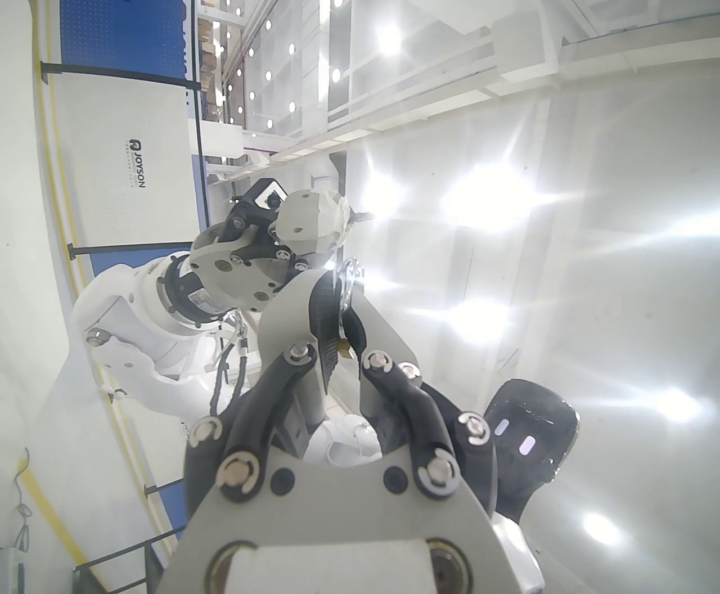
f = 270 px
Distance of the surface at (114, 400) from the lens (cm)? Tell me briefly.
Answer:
The depth at the surface at (114, 400) is 287 cm.
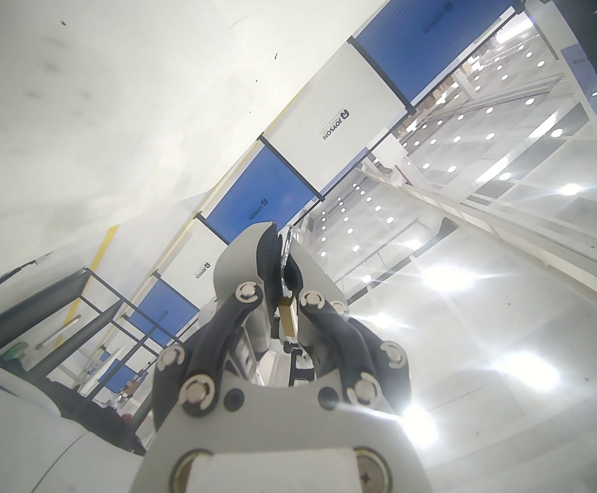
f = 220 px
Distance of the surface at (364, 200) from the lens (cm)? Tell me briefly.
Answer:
The depth at the surface at (364, 200) is 854 cm.
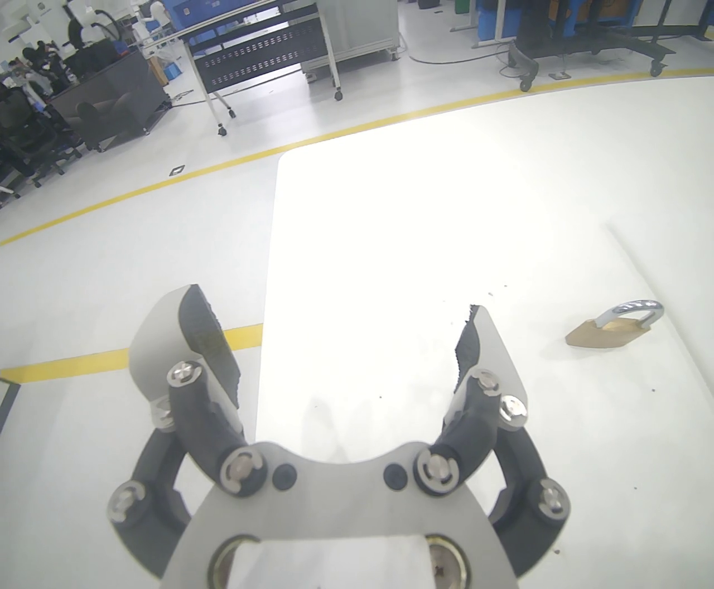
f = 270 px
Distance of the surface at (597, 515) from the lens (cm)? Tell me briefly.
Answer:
The depth at the surface at (597, 515) is 15 cm.
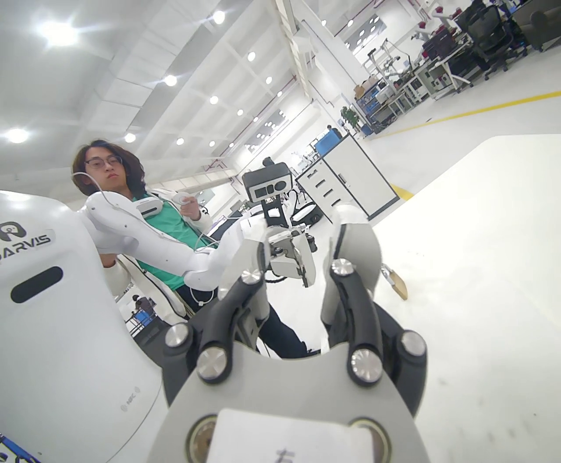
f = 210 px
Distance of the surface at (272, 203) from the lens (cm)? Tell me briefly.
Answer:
The depth at the surface at (272, 203) is 34 cm.
